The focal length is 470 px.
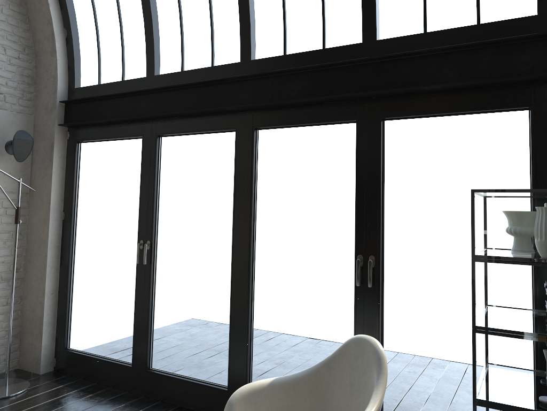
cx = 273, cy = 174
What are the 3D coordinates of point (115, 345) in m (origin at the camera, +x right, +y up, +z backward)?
(-1.84, -1.99, -5.51)

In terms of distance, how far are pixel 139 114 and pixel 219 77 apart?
0.89 m

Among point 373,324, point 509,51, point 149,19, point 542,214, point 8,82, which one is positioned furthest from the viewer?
point 8,82

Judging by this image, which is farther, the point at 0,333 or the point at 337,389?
the point at 0,333

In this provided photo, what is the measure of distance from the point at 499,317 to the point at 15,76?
15.3 feet

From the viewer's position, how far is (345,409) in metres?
2.44

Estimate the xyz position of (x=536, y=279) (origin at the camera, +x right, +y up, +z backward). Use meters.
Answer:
(1.50, -0.60, -2.69)

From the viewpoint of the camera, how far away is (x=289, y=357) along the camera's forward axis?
5.22 metres

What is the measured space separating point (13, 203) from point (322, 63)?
11.0 feet

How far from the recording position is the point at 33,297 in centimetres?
462

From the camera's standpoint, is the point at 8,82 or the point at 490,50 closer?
the point at 490,50

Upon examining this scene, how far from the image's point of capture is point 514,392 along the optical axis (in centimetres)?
201

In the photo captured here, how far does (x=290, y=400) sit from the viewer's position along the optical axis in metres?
2.55

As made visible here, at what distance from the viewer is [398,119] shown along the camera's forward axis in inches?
125

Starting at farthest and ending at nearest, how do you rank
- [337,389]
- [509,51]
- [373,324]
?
[373,324] → [509,51] → [337,389]

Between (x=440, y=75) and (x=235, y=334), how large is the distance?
2.37 metres

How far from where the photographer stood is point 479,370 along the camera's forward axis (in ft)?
16.1

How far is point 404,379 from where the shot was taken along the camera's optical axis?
15.1ft

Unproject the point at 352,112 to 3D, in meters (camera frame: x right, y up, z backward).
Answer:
(0.55, 0.44, -3.31)

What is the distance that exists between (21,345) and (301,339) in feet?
10.3

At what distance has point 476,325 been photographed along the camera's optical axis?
196 cm

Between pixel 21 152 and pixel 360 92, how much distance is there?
325 cm

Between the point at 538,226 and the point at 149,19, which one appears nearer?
the point at 538,226
